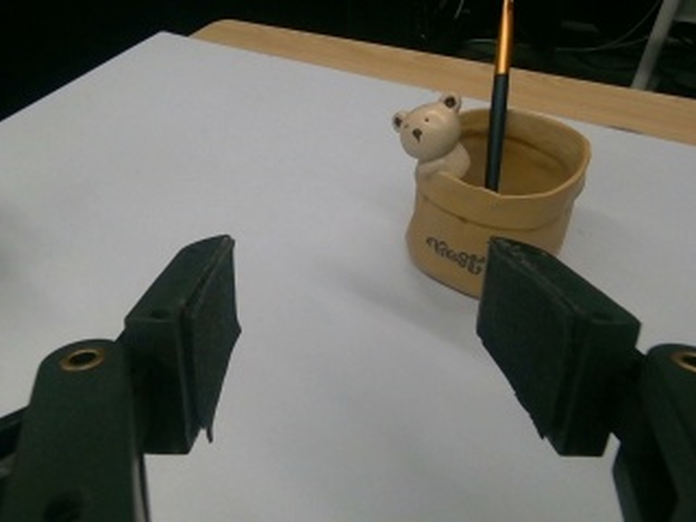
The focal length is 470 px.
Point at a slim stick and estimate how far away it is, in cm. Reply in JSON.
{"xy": [505, 35], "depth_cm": 23.4}
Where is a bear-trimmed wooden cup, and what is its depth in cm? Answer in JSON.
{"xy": [464, 212], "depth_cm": 21.9}
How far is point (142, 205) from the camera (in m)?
0.37
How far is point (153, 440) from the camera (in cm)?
7.6
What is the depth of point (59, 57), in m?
0.84
